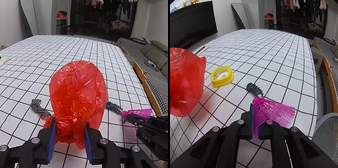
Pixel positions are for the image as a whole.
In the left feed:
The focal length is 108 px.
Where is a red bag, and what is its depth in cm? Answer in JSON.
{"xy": [78, 96], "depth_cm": 11.2}
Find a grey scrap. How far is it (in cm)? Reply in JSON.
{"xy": [37, 106], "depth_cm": 24.6}
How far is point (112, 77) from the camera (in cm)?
39.9
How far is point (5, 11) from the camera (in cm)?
112.1
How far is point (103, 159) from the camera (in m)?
0.06
